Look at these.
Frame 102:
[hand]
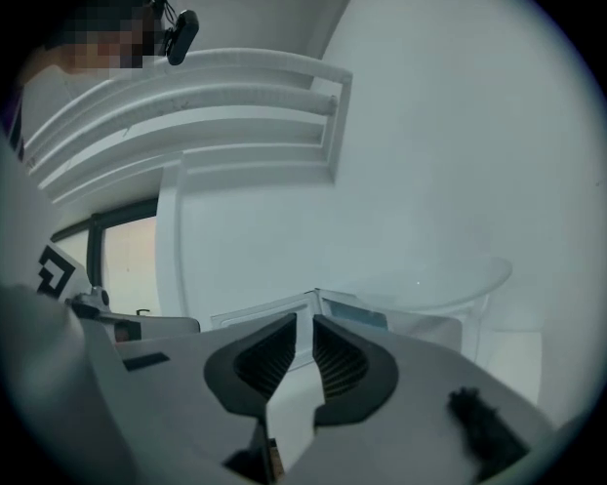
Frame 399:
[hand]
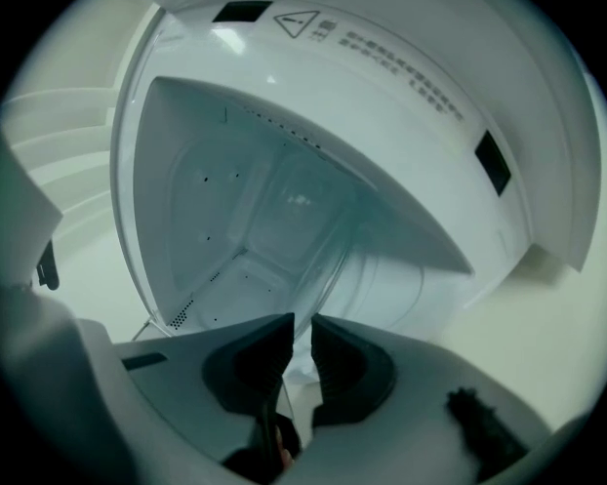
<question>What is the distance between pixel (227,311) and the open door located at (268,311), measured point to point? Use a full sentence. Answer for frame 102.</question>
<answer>distance from pixel (227,311) to the open door located at (268,311) is roughly 0.326 metres</answer>
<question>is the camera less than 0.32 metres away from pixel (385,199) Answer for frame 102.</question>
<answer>no</answer>
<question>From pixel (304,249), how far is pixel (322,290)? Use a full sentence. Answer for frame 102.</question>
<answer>The distance of pixel (304,249) from pixel (322,290) is about 0.345 metres.</answer>
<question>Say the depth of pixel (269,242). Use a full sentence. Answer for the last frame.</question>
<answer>Looking through the camera, pixel (269,242) is about 0.343 metres away.</answer>
